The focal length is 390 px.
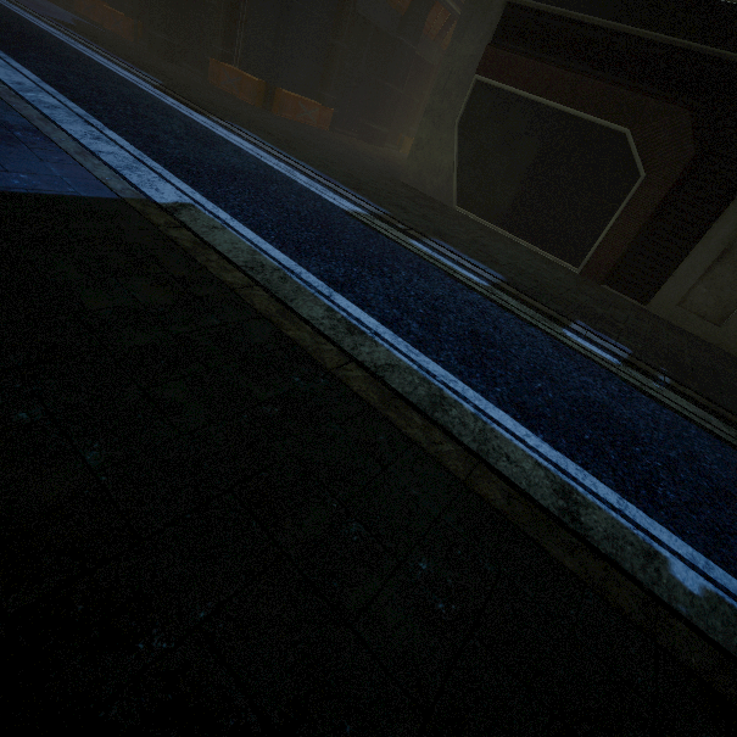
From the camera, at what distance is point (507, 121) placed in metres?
10.3

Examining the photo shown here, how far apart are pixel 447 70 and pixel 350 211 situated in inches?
277

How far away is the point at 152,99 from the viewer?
30.1ft

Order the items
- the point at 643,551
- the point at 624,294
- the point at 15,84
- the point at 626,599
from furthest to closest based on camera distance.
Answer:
the point at 624,294, the point at 15,84, the point at 643,551, the point at 626,599

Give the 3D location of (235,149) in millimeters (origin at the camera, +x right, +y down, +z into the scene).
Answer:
(-2751, -4553, 8033)

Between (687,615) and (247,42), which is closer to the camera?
(687,615)

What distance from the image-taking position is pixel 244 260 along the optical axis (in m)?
4.09

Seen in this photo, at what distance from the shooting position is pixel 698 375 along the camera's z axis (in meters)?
6.41

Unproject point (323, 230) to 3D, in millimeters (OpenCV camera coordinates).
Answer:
(-670, -2050, 5752)

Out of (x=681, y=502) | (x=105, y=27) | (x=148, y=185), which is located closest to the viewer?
(x=681, y=502)

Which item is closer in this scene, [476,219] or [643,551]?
[643,551]

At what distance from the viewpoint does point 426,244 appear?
7.30 metres

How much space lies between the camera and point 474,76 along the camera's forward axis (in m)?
10.4

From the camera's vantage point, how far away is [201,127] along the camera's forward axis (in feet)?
28.2

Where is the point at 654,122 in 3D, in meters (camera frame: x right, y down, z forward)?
(6.43, -5.55, 8.55)

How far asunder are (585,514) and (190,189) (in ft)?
18.8

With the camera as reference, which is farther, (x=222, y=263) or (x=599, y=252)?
(x=599, y=252)

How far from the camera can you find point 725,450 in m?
4.47

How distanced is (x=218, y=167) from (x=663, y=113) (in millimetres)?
9527

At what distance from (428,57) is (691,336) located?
18.2m

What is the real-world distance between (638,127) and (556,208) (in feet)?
7.55

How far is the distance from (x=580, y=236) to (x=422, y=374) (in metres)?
9.03

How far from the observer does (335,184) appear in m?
8.49
